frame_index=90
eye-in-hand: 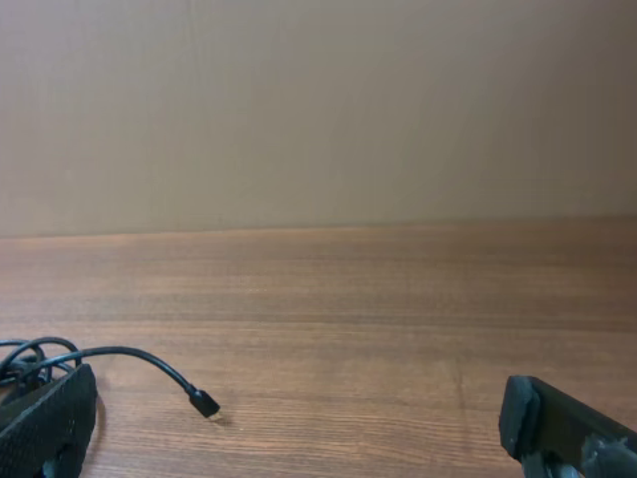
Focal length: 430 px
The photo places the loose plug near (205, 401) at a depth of 32 cm.
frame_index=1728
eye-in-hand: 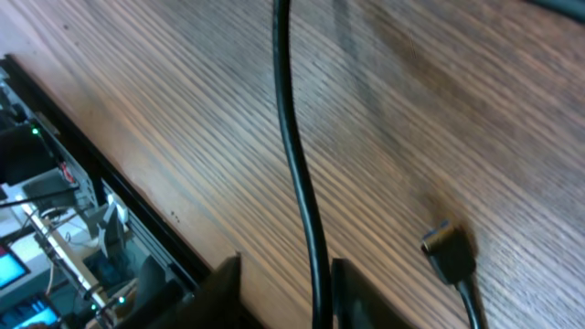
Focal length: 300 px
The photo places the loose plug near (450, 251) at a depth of 11 cm.
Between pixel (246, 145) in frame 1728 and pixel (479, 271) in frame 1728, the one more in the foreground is pixel (479, 271) in frame 1728.
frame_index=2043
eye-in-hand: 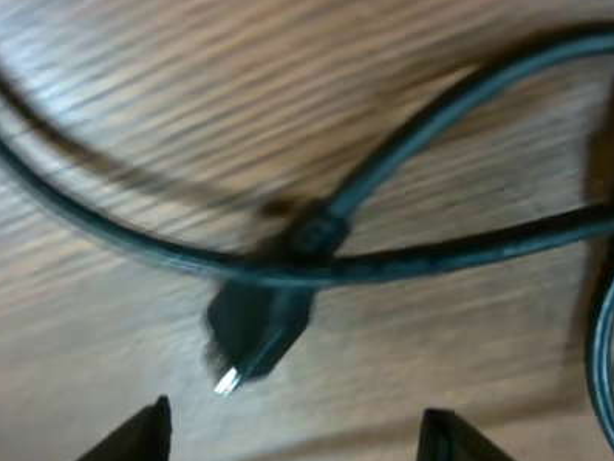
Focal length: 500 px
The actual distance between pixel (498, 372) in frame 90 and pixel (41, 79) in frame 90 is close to 67 cm.
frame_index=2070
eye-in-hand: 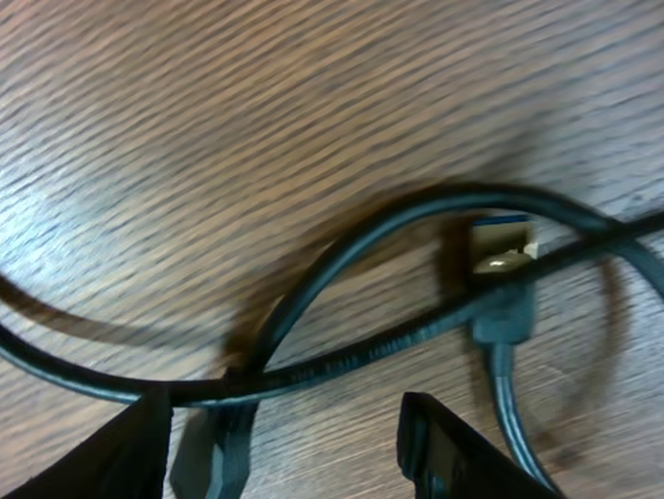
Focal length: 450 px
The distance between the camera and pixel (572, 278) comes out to 12 cm.
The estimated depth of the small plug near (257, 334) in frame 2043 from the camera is 12 cm.
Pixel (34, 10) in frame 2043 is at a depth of 9 cm.
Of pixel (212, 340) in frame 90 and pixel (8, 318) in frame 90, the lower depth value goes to pixel (212, 340) in frame 90.
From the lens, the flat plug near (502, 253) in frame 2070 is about 11 cm away.
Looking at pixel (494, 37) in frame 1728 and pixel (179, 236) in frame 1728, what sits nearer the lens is pixel (494, 37) in frame 1728.
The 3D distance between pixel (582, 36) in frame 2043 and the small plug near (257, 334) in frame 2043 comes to 9 cm.
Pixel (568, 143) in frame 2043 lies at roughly 10 cm from the camera.
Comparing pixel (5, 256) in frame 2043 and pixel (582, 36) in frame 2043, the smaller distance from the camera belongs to pixel (582, 36) in frame 2043.
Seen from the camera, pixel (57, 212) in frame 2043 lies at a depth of 11 cm.
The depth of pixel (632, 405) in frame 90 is 31 cm.
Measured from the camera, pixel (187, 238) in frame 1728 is 31 cm away.
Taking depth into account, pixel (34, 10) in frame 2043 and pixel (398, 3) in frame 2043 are 7 cm apart.
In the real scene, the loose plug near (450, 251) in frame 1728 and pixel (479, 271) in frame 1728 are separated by 2 cm, point to point.
